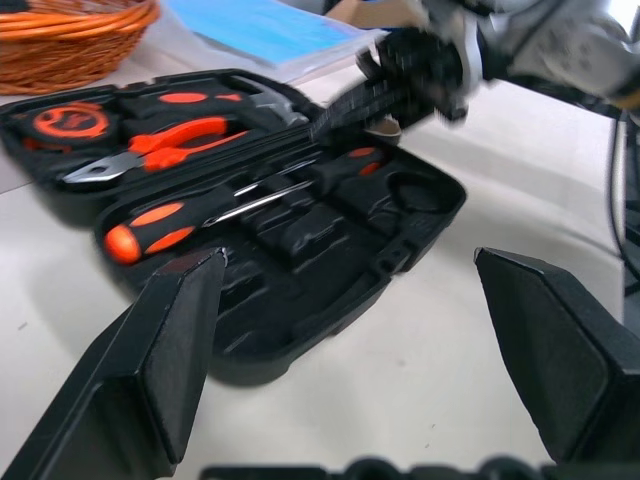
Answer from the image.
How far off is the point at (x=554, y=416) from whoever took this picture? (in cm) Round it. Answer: 7 centimeters, roughly.
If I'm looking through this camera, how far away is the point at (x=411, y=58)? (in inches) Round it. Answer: Roughly 10 inches.
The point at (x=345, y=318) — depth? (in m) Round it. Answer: The point at (x=345, y=318) sits about 0.20 meters away.
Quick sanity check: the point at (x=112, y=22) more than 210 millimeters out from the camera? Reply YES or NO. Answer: YES
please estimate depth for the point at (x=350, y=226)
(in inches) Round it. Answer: It's 10 inches away.
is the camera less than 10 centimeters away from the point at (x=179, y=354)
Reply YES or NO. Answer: YES
